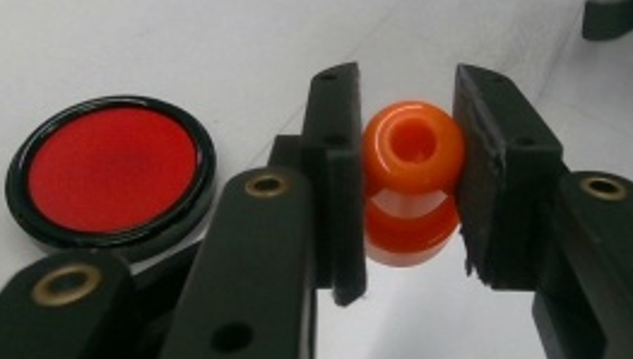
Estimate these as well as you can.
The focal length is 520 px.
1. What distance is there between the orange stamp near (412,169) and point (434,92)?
6.3 inches
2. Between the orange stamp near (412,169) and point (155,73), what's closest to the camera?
the orange stamp near (412,169)
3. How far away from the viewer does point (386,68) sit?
10.0 inches
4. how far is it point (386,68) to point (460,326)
5.1 inches
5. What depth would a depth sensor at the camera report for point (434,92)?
9.7 inches
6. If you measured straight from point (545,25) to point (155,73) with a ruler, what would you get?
8.4 inches
